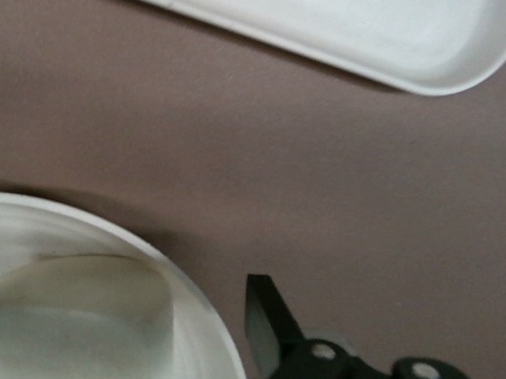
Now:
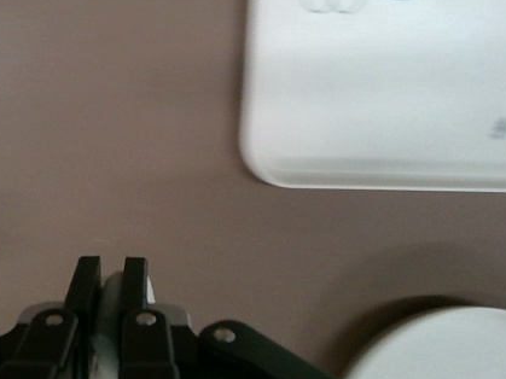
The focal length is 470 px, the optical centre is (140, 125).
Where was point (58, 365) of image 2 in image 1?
on the gripper
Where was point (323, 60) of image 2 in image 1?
out of view
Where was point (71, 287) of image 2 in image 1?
on the gripper
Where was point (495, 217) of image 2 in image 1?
[221, 98]
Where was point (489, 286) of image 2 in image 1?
[183, 233]
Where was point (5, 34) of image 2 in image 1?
out of view
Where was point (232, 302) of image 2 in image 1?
out of view
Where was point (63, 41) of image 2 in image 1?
out of view
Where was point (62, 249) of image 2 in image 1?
out of view
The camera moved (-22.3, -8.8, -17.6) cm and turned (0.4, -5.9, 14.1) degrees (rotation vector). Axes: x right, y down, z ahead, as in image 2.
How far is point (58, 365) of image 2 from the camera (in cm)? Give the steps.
Same point in image 1: it moves with the camera, so can't triangulate
Depth ≈ 9.7 cm
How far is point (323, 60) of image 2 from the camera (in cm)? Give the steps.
Same point in image 1: out of view, so can't triangulate
Depth ≈ 32.5 cm
